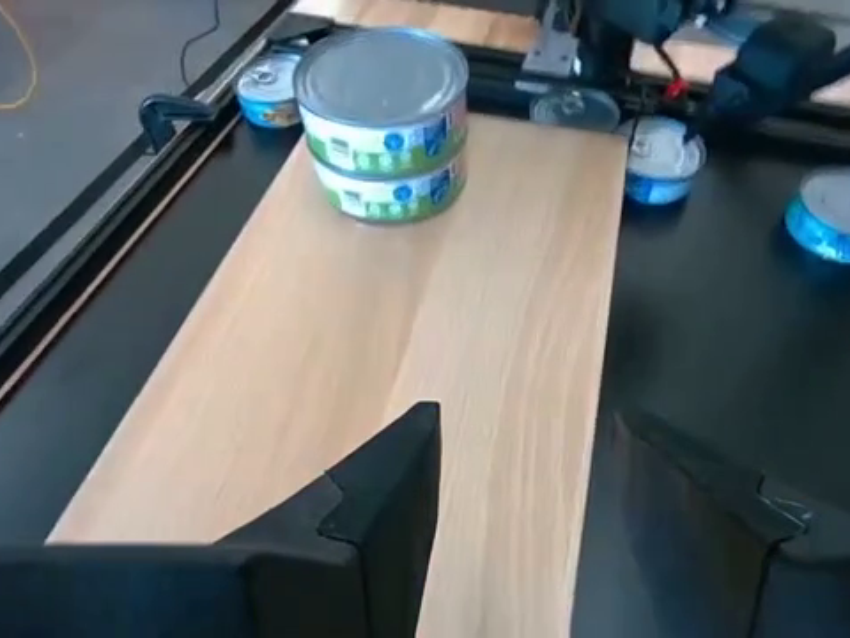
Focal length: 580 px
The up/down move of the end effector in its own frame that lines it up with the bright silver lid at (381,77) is 7.3 cm up.
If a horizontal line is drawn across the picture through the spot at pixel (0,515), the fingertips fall above it.
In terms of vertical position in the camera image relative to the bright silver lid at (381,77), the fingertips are further down.
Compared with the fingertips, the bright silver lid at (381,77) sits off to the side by 5.5 cm left.
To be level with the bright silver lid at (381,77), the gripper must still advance 20.2 cm.
